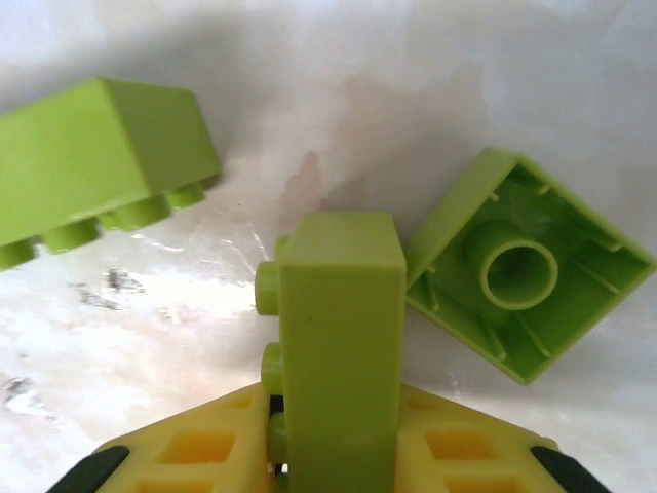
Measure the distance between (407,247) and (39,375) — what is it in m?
0.113

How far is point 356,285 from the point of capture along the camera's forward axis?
60mm

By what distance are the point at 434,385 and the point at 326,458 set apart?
0.044 m

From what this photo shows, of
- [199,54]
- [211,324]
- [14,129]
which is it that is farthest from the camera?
[211,324]

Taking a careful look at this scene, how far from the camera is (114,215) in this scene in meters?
0.074

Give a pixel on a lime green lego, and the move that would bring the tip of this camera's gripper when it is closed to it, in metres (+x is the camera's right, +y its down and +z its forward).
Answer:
[338, 338], offset (0.001, -0.022, -0.030)

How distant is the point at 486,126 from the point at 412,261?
3.3cm

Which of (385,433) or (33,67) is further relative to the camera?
(33,67)

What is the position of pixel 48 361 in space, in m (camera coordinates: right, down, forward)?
(-0.081, 0.032, 0.116)

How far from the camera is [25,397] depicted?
12.1cm

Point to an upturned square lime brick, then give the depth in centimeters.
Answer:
[518, 277], 8.1 centimeters

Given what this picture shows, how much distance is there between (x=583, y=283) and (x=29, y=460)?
0.167 meters

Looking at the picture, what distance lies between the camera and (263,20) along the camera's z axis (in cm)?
8.2

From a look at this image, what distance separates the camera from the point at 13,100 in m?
0.093

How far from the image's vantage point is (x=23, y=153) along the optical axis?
0.065m

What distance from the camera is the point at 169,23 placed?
0.085 meters

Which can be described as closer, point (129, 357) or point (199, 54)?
point (199, 54)

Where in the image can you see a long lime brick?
(92, 164)

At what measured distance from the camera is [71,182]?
65mm

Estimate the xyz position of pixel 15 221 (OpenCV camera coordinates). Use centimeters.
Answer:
(-5.3, -0.5, 6.8)
